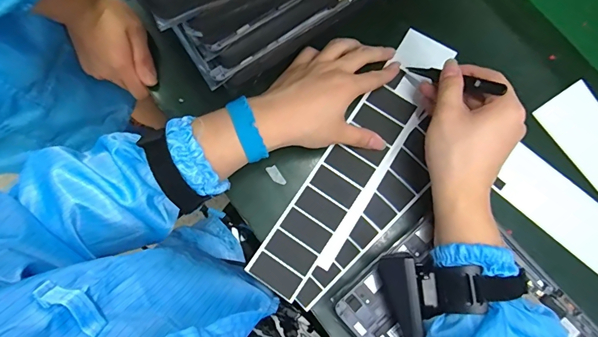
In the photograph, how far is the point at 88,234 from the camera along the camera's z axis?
0.327 metres

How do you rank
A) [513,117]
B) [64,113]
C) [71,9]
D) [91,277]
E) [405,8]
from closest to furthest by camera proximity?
[91,277], [513,117], [71,9], [405,8], [64,113]

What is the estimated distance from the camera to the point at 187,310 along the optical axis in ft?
0.969

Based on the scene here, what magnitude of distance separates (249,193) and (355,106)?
0.478 feet

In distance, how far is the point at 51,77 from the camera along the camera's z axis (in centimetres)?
46.3

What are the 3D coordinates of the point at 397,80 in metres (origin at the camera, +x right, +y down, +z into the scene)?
(0.106, -0.094, 0.422)

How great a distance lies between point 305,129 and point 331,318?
0.615 ft

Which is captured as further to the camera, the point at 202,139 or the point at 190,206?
the point at 190,206

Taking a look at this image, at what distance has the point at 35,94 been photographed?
446mm

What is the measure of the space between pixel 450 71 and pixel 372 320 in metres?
0.238

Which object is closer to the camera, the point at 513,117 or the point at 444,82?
the point at 513,117

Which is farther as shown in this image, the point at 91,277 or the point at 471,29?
the point at 471,29

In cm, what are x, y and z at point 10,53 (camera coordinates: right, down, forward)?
(-28.8, -11.5, 39.3)

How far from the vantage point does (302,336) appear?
389 millimetres

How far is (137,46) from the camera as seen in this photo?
41.0 centimetres

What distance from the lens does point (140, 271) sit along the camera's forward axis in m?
0.276

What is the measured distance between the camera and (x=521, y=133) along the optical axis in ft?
1.086

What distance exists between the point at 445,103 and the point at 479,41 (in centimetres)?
16.1

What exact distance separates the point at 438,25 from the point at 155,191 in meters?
0.352

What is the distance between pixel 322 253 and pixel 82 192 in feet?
0.731

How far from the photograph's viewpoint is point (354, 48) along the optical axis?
39.4cm

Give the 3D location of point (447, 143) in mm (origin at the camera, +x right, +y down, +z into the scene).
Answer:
(122, -21, 322)

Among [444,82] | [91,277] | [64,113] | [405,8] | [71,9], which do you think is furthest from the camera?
[64,113]
